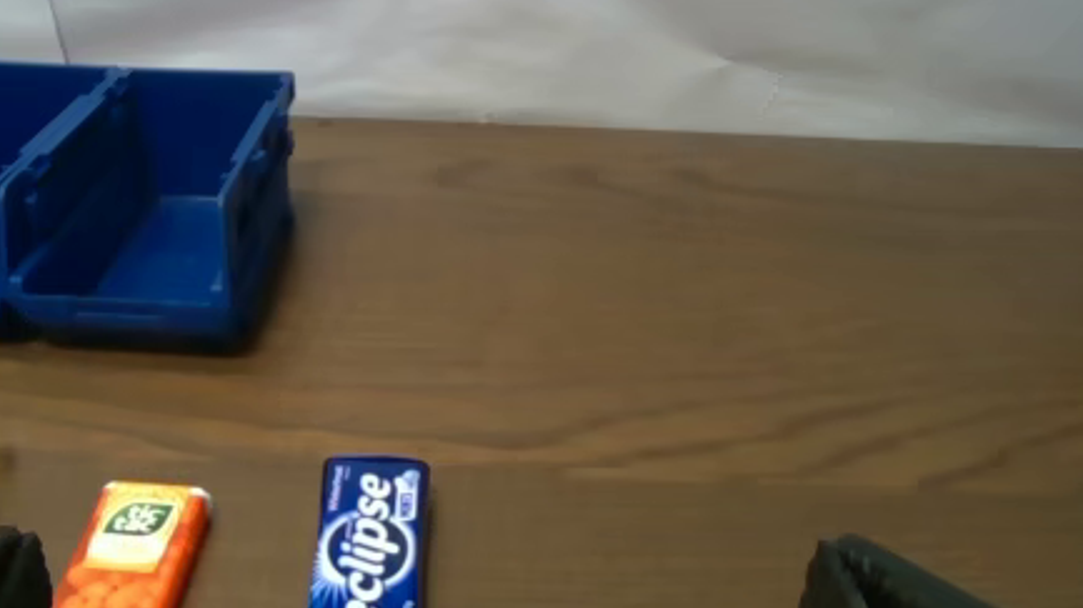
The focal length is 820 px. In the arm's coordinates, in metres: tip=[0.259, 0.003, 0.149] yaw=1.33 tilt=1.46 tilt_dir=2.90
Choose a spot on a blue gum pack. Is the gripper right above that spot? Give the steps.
Blue gum pack: at (363, 571)
Where the gripper would land: below the picture
Error right in the picture ≈ -0.021 m
Error up in the picture ≈ 0.098 m
Picture right, in the arm's axes = (cos(yaw), sin(yaw)) = (cos(1.33), sin(1.33)) = (0.238, 0.971)
Picture up, in the arm's axes = (-sin(yaw), cos(yaw)) = (-0.971, 0.238)
Move = error right × picture right + error up × picture up = -0.021 × (0.238, 0.971) + 0.098 × (-0.971, 0.238) = (-0.100, 0.003) m
Target = tip + move = (0.259, 0.003) + (-0.100, 0.003) = (0.159, 0.006) m
Length of the move = √((-0.100)² + 0.003²) = 0.100 m
Lined up (within 0.02 m)? 0.100 ≥ 0.02, so no
